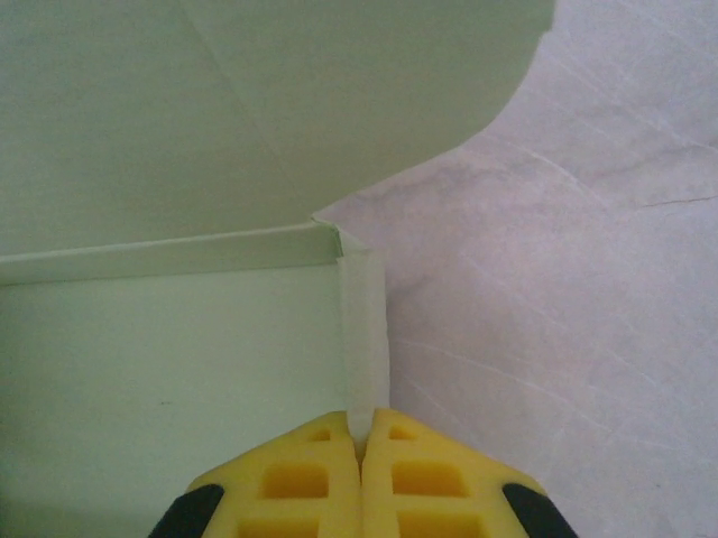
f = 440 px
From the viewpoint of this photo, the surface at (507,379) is 12.5 cm away.
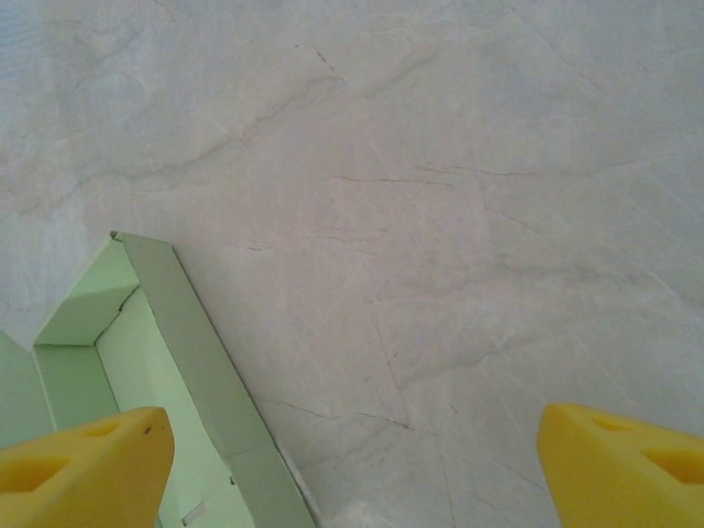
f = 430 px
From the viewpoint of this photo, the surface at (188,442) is 25.2 cm away.
